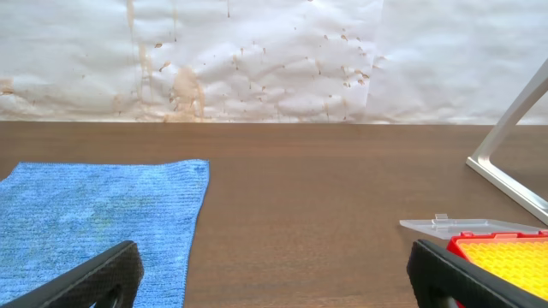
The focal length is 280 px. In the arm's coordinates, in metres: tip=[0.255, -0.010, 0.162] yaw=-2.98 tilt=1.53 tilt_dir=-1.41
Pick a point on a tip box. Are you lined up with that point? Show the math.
Tip box: pixel (505, 256)
Spot straight below the gripper: below the image
Offset right in the image ≈ 0.218 m
Offset up in the image ≈ 0.125 m
Image right, in the arm's axes = (cos(yaw), sin(yaw)) = (cos(-2.98), sin(-2.98)) = (-0.987, -0.161)
Image up, in the arm's axes = (-sin(yaw), cos(yaw)) = (0.161, -0.987)
Move = offset right * image right + offset up * image up = 0.218 * (-0.987, -0.161) + 0.125 * (0.161, -0.987) = (-0.195, -0.158) m
Target = tip + move = (0.255, -0.010) + (-0.195, -0.158) = (0.060, -0.168) m
Distance to move = sqrt((-0.195)^2 + (-0.158)^2) = 0.251 m
Lined up (within 0.02 m)? 0.251 >= 0.02, so no
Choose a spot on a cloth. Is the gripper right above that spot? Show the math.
Cloth: pixel (94, 223)
Spot straight below the gripper: below the image
Offset right in the image ≈ -0.214 m
Offset up in the image ≈ 0.170 m
Image right, in the arm's axes = (cos(yaw), sin(yaw)) = (cos(-2.98), sin(-2.98)) = (-0.987, -0.161)
Image up, in the arm's axes = (-sin(yaw), cos(yaw)) = (0.161, -0.987)
Move = offset right * image right + offset up * image up = -0.214 * (-0.987, -0.161) + 0.170 * (0.161, -0.987) = (0.239, -0.133) m
Target = tip + move = (0.255, -0.010) + (0.239, -0.133) = (0.494, -0.143) m
Distance to move = sqrt(0.239^2 + (-0.133)^2) = 0.274 m
Lined up (within 0.02 m)? 0.274 >= 0.02, so no
